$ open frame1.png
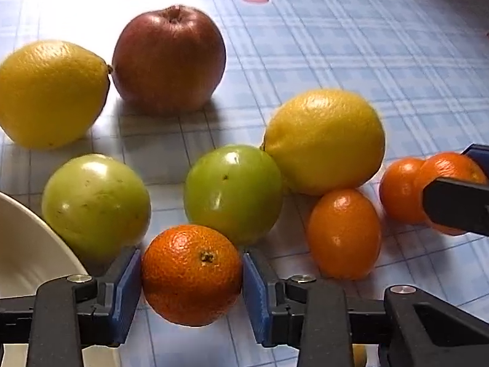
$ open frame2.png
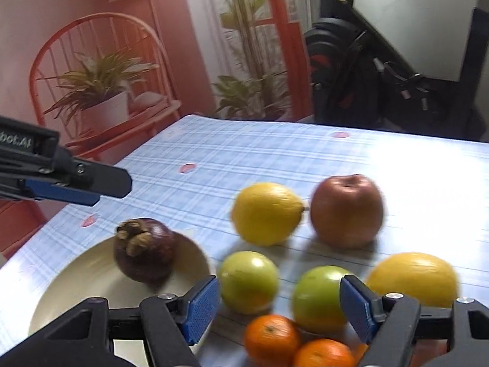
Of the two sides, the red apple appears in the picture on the right.
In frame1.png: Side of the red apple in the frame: left.
